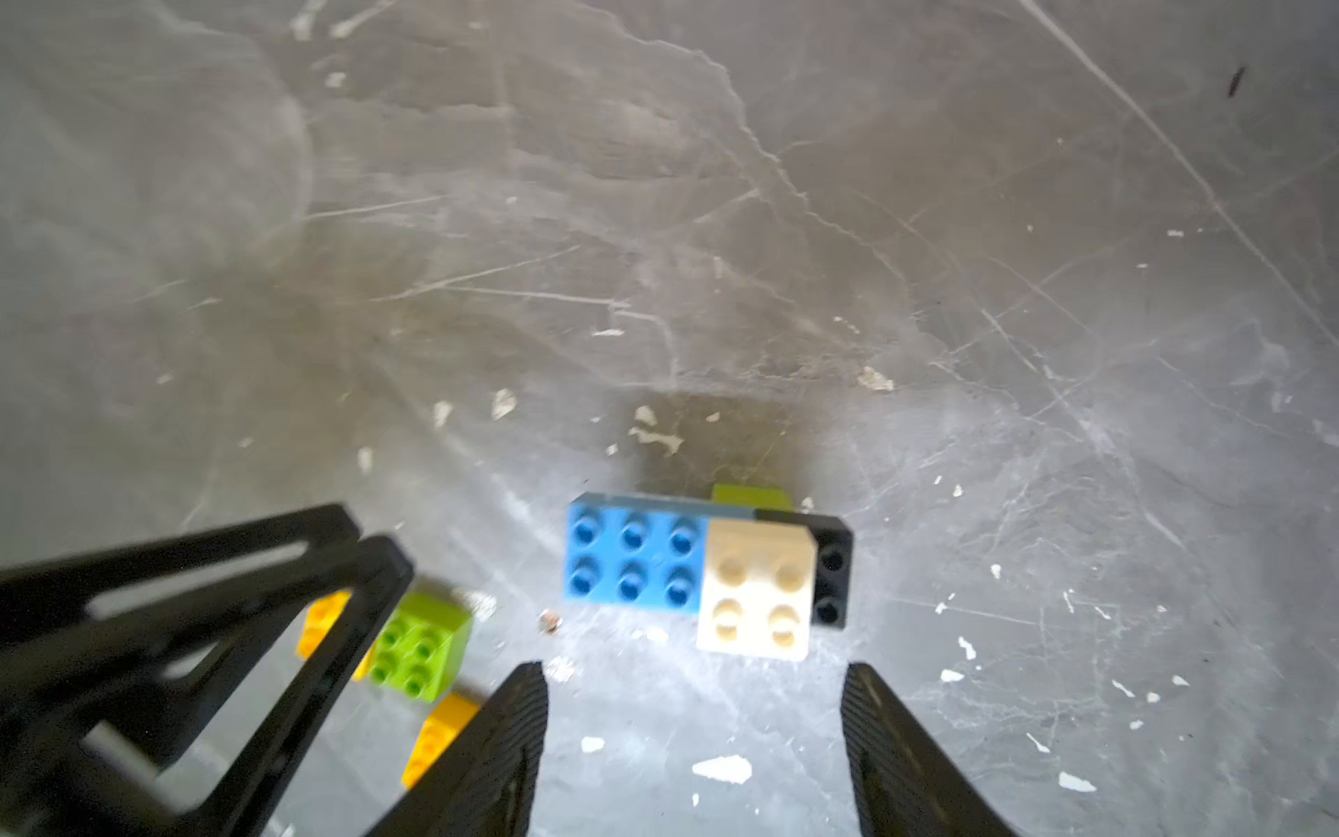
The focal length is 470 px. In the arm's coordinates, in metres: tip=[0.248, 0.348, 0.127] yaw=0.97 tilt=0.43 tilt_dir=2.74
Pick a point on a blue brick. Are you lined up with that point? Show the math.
Blue brick: at (634, 536)
Going straight down, the gripper lands at: (702, 604)
Gap right in the image ≈ -0.023 m
Gap up in the image ≈ 0.014 m
Image right, in the arm's axes = (cos(yaw), sin(yaw)) = (cos(0.97), sin(0.97)) = (0.565, 0.825)
Image up, in the arm's axes = (-sin(yaw), cos(yaw)) = (-0.825, 0.565)
Move = gap right * image right + gap up * image up = -0.023 * (0.565, 0.825) + 0.014 * (-0.825, 0.565) = (-0.025, -0.011) m
Goal = tip + move = (0.248, 0.348) + (-0.025, -0.011) = (0.223, 0.337) m
Distance to move = sqrt((-0.025)^2 + (-0.011)^2) = 0.027 m
Lined up (within 0.02 m)? 0.027 >= 0.02, so no
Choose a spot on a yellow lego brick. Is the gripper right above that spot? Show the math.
Yellow lego brick: at (443, 719)
Going straight down, the gripper lands at: (702, 604)
Gap right in the image ≈ -0.122 m
Gap up in the image ≈ -0.082 m
Image right, in the arm's axes = (cos(yaw), sin(yaw)) = (cos(0.97), sin(0.97)) = (0.565, 0.825)
Image up, in the arm's axes = (-sin(yaw), cos(yaw)) = (-0.825, 0.565)
Move = gap right * image right + gap up * image up = -0.122 * (0.565, 0.825) + (-0.082) * (-0.825, 0.565) = (-0.001, -0.147) m
Goal = tip + move = (0.248, 0.348) + (-0.001, -0.147) = (0.247, 0.201) m
Distance to move = sqrt((-0.001)^2 + (-0.147)^2) = 0.147 m
Lined up (within 0.02 m)? 0.147 >= 0.02, so no
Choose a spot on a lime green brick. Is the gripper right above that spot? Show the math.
Lime green brick: at (425, 635)
Going straight down, the gripper lands at: (702, 604)
Gap right in the image ≈ -0.126 m
Gap up in the image ≈ -0.043 m
Image right, in the arm's axes = (cos(yaw), sin(yaw)) = (cos(0.97), sin(0.97)) = (0.565, 0.825)
Image up, in the arm's axes = (-sin(yaw), cos(yaw)) = (-0.825, 0.565)
Move = gap right * image right + gap up * image up = -0.126 * (0.565, 0.825) + (-0.043) * (-0.825, 0.565) = (-0.036, -0.128) m
Goal = tip + move = (0.248, 0.348) + (-0.036, -0.128) = (0.212, 0.220) m
Distance to move = sqrt((-0.036)^2 + (-0.128)^2) = 0.133 m
Lined up (within 0.02 m)? 0.133 >= 0.02, so no
